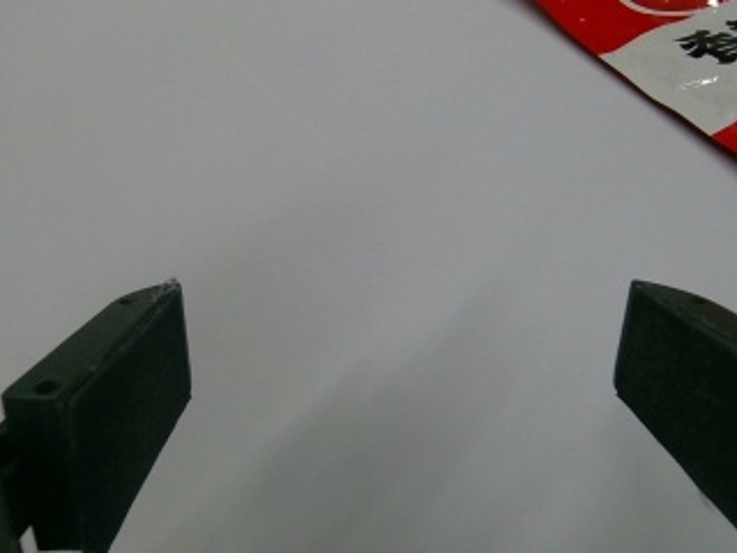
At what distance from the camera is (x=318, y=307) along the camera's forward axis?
159 mm

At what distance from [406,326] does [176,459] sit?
0.076 m

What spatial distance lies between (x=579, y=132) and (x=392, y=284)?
9.6cm

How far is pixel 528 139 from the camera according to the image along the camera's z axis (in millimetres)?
191

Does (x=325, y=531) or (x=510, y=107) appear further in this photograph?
(x=510, y=107)

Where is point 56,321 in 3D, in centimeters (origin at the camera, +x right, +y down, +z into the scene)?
(-10.5, 1.5, 16.3)

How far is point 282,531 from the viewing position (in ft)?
0.410

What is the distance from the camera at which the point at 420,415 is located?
138 mm

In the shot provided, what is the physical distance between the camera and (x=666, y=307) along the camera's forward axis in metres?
0.085

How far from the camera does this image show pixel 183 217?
7.21 inches

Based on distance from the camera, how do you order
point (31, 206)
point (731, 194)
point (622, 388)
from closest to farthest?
1. point (622, 388)
2. point (731, 194)
3. point (31, 206)

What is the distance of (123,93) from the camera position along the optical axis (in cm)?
22.7

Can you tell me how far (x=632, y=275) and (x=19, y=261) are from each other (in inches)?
8.29

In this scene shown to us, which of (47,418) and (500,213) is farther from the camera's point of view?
(500,213)

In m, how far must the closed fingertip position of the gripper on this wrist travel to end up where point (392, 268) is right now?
0.052

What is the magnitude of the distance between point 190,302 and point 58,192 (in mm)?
85

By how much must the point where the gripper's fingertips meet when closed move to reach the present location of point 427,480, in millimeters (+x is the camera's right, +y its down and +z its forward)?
(10, 45, 15)

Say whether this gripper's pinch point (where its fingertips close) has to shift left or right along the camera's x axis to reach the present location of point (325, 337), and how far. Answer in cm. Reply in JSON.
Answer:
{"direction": "left", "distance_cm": 1.8}

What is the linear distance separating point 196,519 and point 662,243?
0.527 ft

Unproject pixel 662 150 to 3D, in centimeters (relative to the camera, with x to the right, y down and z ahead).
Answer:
(10.6, -4.5, 18.3)

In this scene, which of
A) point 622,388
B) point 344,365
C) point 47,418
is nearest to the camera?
point 47,418

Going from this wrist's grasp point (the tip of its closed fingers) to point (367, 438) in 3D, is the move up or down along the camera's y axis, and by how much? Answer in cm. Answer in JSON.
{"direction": "down", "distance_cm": 3.7}

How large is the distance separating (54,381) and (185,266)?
0.113 meters

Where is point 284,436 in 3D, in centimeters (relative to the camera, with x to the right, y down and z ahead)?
(-2.3, 4.4, 13.7)

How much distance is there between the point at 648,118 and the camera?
19.2cm

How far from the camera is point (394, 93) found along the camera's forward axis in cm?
21.1
